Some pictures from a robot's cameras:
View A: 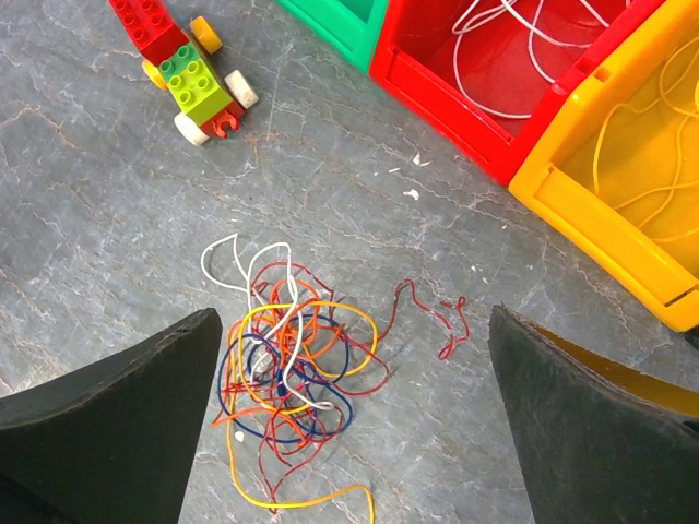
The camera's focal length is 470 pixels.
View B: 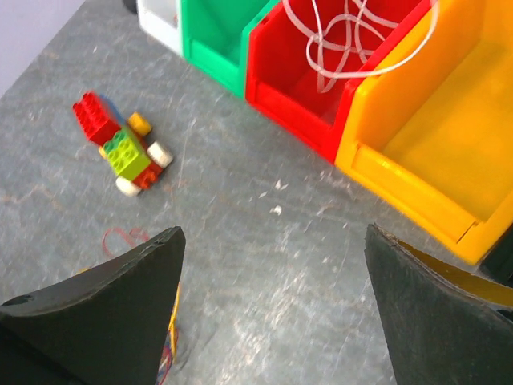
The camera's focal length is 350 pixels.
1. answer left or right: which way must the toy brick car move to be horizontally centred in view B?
right
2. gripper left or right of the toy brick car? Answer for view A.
right
